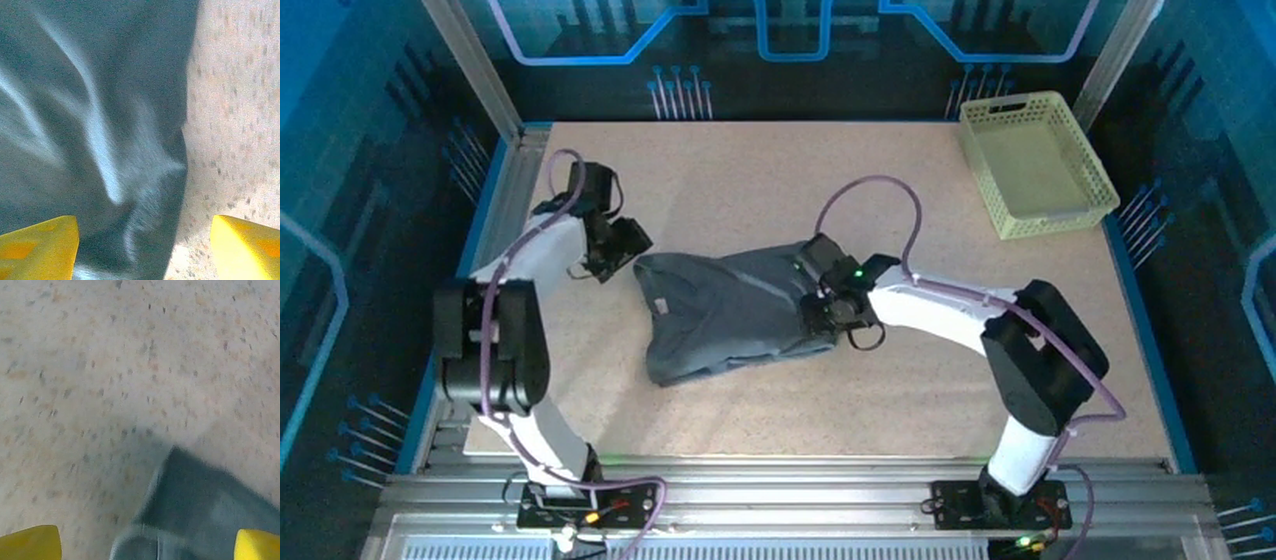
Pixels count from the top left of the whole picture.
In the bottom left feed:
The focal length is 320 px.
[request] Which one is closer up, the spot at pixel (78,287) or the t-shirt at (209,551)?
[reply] Closer: the spot at pixel (78,287)
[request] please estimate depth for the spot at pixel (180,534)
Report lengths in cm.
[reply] 16.4 centimetres or so.
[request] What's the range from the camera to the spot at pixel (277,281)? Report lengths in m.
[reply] Somewhere near 0.163 metres.
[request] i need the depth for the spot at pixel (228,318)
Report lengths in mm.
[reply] The spot at pixel (228,318) sits about 159 millimetres away.
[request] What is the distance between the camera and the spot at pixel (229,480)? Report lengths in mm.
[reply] I'd say 171 millimetres.
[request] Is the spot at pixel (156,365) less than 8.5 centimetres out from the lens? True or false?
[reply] False.
